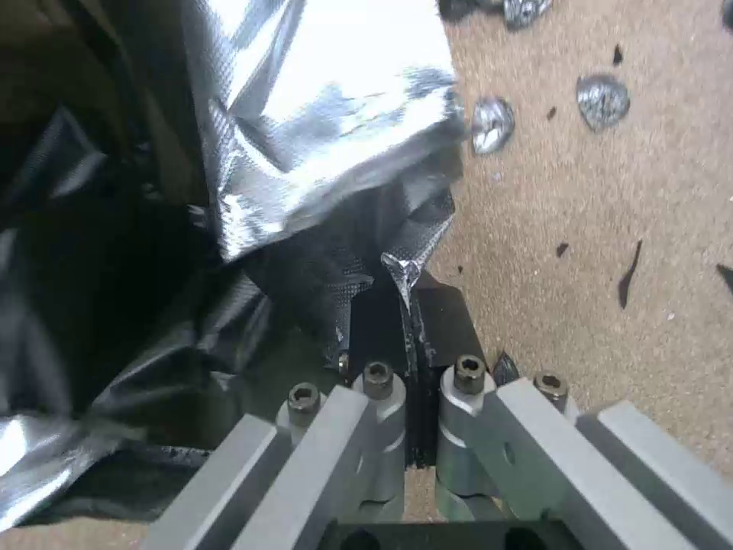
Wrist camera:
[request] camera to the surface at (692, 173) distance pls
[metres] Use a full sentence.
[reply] Along the camera's viewing axis, the surface at (692, 173) is 0.358 metres out.
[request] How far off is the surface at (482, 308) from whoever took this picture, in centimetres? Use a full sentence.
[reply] The range from the camera to the surface at (482, 308) is 37.6 centimetres.
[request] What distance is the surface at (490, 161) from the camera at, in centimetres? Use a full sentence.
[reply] The depth of the surface at (490, 161) is 42.1 centimetres.
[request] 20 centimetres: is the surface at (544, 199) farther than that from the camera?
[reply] Yes
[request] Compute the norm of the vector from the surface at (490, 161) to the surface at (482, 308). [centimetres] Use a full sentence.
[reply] The estimated distance from the surface at (482, 308) to the surface at (490, 161) is 13.3 centimetres.
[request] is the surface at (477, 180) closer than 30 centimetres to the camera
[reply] No
